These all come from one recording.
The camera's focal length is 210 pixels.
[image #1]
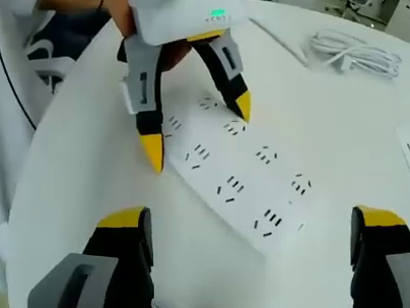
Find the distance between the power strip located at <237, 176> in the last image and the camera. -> About 19.6 centimetres.
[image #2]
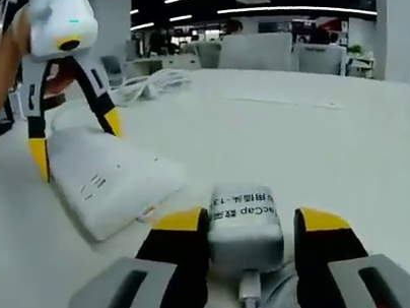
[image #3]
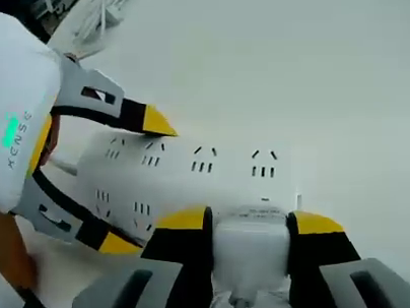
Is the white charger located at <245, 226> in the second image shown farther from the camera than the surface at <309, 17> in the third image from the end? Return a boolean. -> False
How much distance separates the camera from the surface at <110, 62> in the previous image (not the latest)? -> About 293.6 centimetres.
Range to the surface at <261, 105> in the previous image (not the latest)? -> About 38.8 centimetres.
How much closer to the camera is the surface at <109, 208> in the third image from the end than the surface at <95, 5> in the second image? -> 299.0 centimetres.
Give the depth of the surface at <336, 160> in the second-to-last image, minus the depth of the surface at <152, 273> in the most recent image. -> 12.3 centimetres.
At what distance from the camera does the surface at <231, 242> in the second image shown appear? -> About 8.7 centimetres.
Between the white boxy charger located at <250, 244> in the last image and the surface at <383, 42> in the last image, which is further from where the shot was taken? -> The surface at <383, 42> in the last image.
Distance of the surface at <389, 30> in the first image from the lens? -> About 166.5 centimetres.
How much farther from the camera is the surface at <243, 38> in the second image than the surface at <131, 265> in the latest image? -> 107.1 centimetres.
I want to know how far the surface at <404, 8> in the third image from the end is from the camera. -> About 128.6 centimetres.
